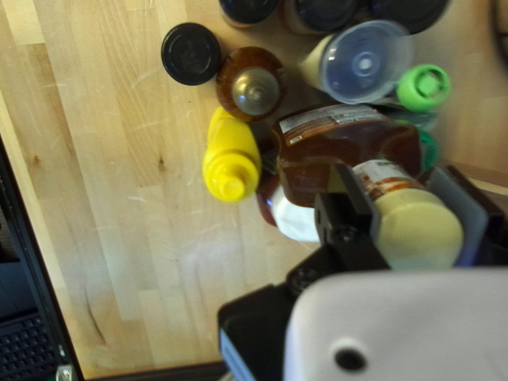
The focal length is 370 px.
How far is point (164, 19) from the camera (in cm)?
36.1
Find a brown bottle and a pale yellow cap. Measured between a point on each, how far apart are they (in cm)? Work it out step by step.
Brown bottle: pixel (332, 134), depth ≈ 22.0 cm
Pale yellow cap: pixel (419, 241), depth ≈ 13.5 cm
Difference across the image ≈ 5.2 cm
Depth difference = 22.0 - 13.5 = 8.5 cm
Total distance = √(difference across the image² + depth difference²) = √(5.2² + 8.5²) = 10.0 cm
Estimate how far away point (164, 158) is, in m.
0.413
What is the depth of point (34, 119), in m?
0.389
